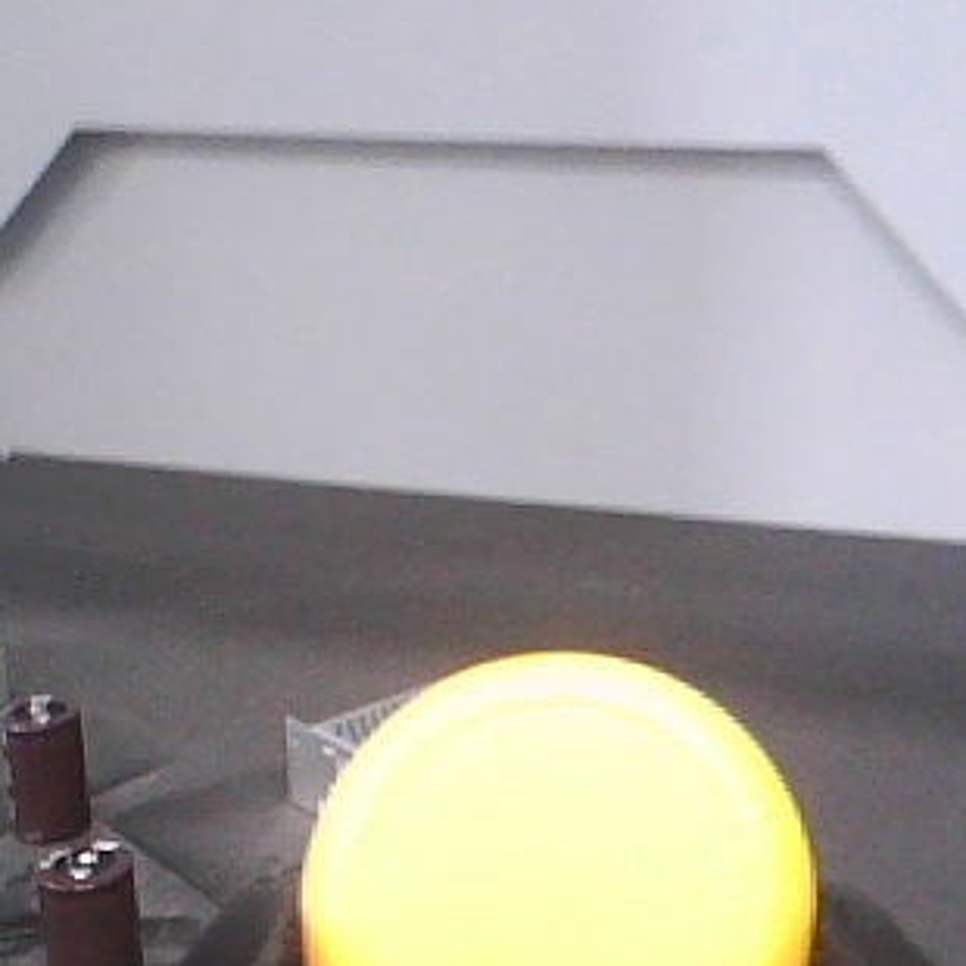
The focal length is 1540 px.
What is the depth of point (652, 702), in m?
0.121
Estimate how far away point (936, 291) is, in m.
0.944
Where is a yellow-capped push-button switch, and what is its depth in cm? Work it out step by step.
Location: (559, 895)
Edges: (303, 917), (814, 917)
Span in the image = 814 − 303 = 511 px
Actual span ≈ 3.7 cm
Depth = focal length × actual span / span in the image = 1540 × 3.7 / 511 = 11.2 cm
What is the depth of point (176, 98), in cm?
102.1
